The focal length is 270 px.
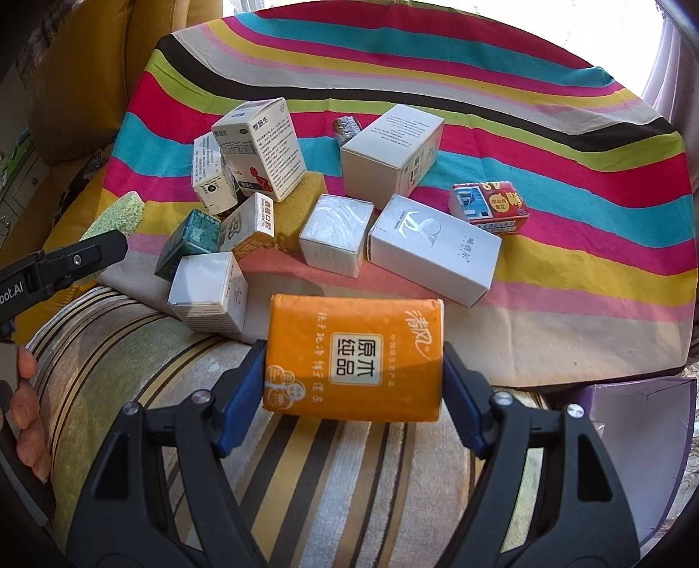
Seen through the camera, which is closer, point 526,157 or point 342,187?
point 342,187

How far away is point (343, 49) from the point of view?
399 mm

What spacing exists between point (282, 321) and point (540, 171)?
1.054 ft

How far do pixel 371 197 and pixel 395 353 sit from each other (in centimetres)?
14.4

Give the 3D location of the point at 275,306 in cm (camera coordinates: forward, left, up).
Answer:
(10.9, 3.3, -1.5)

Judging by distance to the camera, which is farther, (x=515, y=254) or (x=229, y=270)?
(x=515, y=254)

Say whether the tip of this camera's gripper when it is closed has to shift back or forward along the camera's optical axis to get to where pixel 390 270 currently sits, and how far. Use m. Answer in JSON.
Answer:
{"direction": "forward", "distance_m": 0.061}

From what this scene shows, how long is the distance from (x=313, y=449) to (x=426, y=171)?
0.775 ft

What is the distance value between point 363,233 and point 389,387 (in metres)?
0.101

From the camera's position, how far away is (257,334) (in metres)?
0.173

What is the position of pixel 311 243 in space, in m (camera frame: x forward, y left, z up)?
(0.169, 0.027, 0.018)

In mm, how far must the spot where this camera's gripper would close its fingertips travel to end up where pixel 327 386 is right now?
35

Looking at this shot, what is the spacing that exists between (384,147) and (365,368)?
15.6 cm

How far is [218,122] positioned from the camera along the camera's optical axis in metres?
0.143

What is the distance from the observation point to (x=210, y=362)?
5.31 inches

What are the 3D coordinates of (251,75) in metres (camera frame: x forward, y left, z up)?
(0.351, 0.177, 0.340)

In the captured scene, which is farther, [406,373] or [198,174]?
[198,174]

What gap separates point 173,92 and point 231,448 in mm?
452

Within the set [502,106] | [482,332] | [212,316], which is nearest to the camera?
[212,316]

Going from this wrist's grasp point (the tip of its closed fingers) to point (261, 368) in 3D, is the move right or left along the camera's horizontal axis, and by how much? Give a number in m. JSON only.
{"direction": "left", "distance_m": 0.038}

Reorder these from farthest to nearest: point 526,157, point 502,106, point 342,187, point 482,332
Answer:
point 502,106 → point 526,157 → point 342,187 → point 482,332

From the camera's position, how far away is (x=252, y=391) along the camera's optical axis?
0.288 ft

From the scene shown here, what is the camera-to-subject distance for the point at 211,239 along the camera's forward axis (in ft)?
0.543

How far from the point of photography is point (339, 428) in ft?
0.351

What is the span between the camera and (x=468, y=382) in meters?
0.082

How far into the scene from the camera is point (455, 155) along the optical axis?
10.11 inches

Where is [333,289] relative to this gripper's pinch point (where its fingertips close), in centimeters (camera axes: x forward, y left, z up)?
(5.9, 1.6, 2.4)
